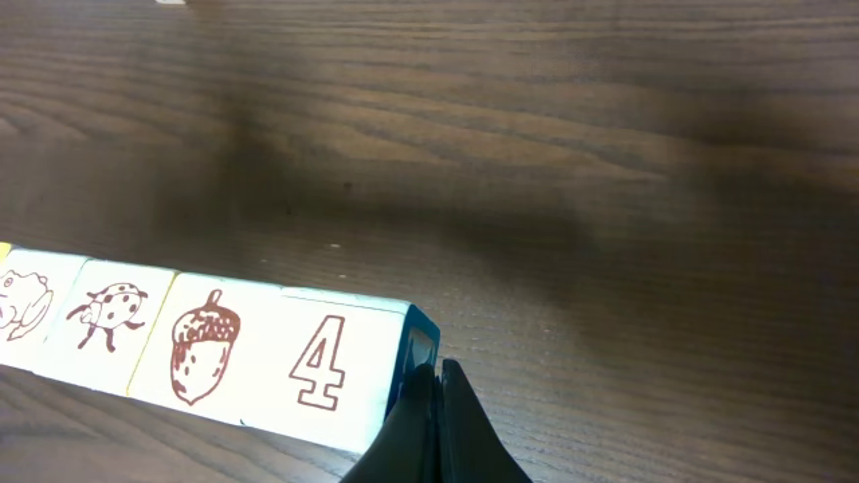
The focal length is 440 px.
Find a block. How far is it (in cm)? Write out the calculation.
Pixel: (90, 353)
Endpoints: (78, 384), (128, 264)
Apparent span = √((128 - 78)² + (384 - 264)²) = 130 px
Real span ≈ 3.1 cm
Distance from the camera = focal length · real span / apparent span = 440 · 3.1 / 130 = 10.5 cm
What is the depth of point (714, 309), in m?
0.184
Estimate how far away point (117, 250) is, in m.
0.276
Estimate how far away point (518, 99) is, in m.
0.232
